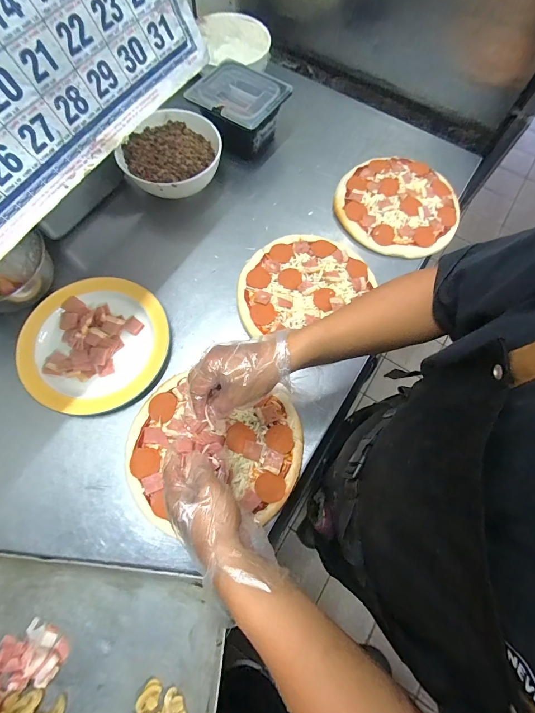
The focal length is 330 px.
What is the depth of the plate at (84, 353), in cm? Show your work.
Edge pixels: (16, 344), (171, 344)
Actual size ≈ 26.2 cm
Apparent size = 171 - 16 = 155 px
Depth = focal length × actual size / apparent size = 330 × 26.2 / 155 = 55.8 cm
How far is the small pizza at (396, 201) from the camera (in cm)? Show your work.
Edge pixels: (333, 208), (459, 208)
Actual size ≈ 26.0 cm
Apparent size = 459 - 333 = 126 px
Depth = focal length × actual size / apparent size = 330 × 26.0 / 126 = 68.1 cm
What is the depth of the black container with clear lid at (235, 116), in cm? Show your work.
Edge pixels: (184, 91), (275, 133)
Actual size ≈ 21.5 cm
Apparent size = √((275 - 184)² + (133 - 91)²) = 100 px
Depth = focal length × actual size / apparent size = 330 × 21.5 / 100 = 71.0 cm
